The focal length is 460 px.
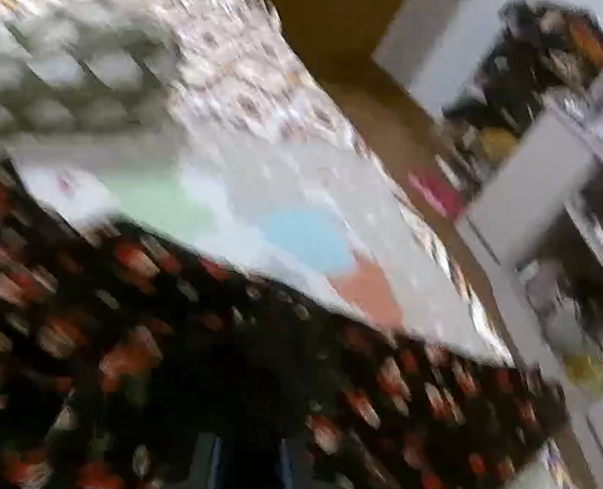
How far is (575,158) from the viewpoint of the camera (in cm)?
136.8

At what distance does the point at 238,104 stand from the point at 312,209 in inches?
8.46

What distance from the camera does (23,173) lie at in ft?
1.06

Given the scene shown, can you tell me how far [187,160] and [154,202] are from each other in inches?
3.25

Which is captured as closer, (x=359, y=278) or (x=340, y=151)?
(x=359, y=278)

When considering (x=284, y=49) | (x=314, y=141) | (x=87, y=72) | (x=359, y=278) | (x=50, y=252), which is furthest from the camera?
(x=284, y=49)

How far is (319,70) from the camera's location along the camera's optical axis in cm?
268.1

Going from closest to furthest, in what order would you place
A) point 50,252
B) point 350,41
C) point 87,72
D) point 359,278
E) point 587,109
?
1. point 50,252
2. point 87,72
3. point 359,278
4. point 587,109
5. point 350,41

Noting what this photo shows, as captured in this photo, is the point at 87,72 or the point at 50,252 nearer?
the point at 50,252

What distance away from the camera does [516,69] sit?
1.80 m

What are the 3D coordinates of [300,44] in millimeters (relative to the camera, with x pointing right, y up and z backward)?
(19, 1283, -2715)

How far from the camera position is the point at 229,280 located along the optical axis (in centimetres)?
32.3

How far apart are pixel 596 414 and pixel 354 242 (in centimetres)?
140.6

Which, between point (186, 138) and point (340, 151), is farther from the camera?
point (340, 151)

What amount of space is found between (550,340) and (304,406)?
4.931 ft

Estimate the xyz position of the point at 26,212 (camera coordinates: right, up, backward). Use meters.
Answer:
(-0.196, 0.031, -0.287)

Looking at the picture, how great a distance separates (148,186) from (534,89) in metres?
1.91

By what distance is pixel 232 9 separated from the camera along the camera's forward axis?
93.7 centimetres

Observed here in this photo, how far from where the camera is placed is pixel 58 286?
251 millimetres

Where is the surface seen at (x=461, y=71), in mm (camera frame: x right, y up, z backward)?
(937, 1038, -2421)

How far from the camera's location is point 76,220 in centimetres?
31.5

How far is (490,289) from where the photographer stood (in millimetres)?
1650

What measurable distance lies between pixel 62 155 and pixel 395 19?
9.854 feet
